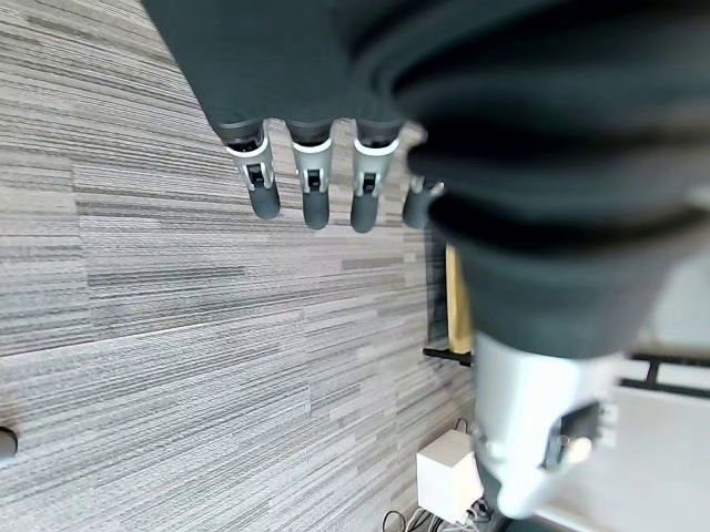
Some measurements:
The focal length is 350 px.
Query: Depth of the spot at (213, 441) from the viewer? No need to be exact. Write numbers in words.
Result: seventy centimetres
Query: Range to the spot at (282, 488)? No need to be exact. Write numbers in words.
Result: eighty-three centimetres
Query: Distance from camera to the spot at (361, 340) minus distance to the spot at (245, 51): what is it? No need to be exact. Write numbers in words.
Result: ninety-six centimetres
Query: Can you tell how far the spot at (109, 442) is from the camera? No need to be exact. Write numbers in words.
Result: fifty-six centimetres
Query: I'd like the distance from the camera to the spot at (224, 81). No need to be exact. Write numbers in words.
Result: seven centimetres
